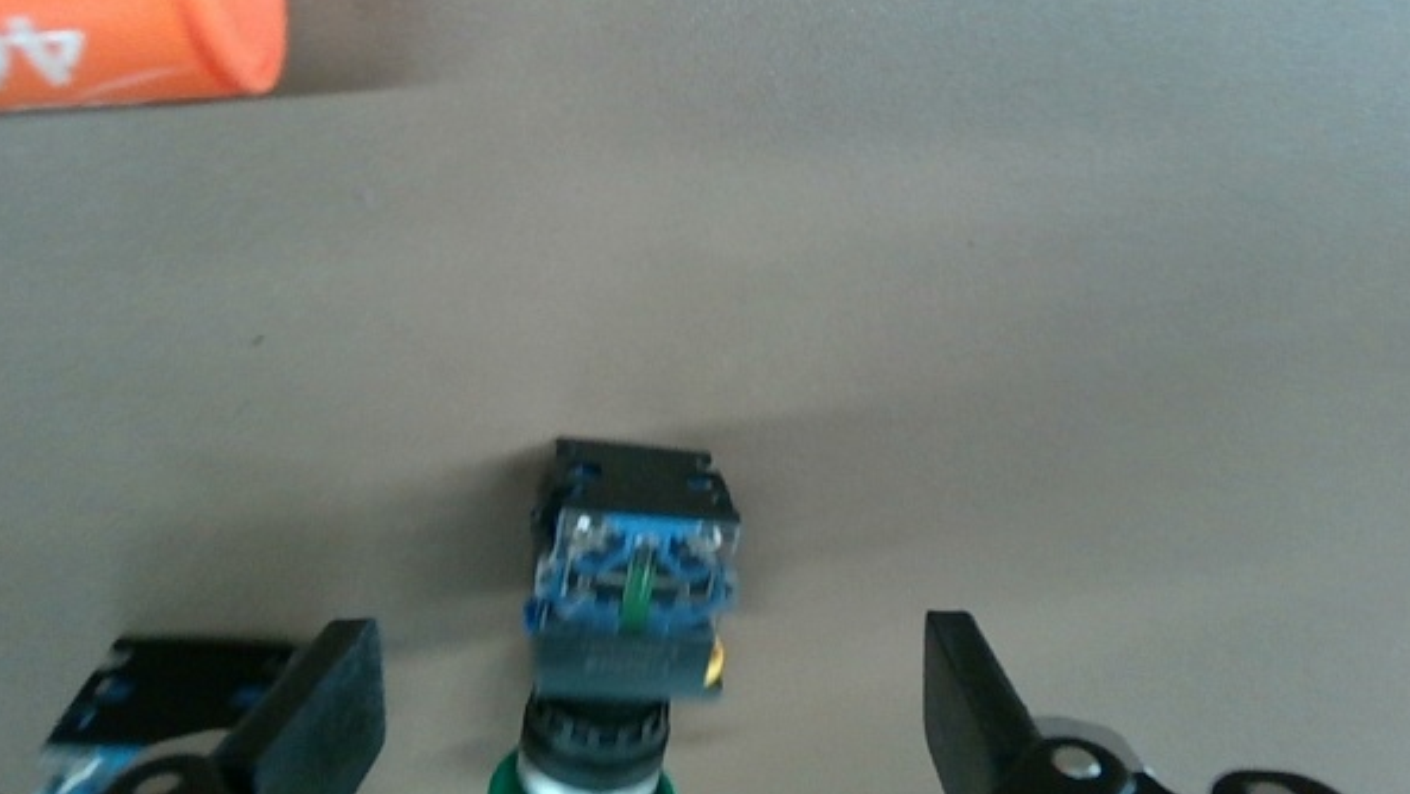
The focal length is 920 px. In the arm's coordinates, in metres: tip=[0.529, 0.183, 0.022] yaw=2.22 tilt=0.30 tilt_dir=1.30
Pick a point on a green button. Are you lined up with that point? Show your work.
Green button: pixel (624, 609)
Going straight down, the gripper lands at: (655, 620)
Offset right in the picture: about -0.006 m
Offset up in the picture: about 0.003 m
Picture right, in the arm's axes = (cos(yaw), sin(yaw)) = (cos(2.22), sin(2.22)) = (-0.605, 0.797)
Picture up, in the arm's axes = (-sin(yaw), cos(yaw)) = (-0.797, -0.605)
Move = offset right * picture right + offset up * picture up = -0.006 * (-0.605, 0.797) + 0.003 * (-0.797, -0.605) = (0.001, -0.007) m
Target = tip + move = (0.529, 0.183) + (0.001, -0.007) = (0.530, 0.176) m
Distance to move = sqrt(0.001^2 + (-0.007)^2) = 0.007 m
Lined up (within 0.02 m)? 0.007 < 0.02, so yes
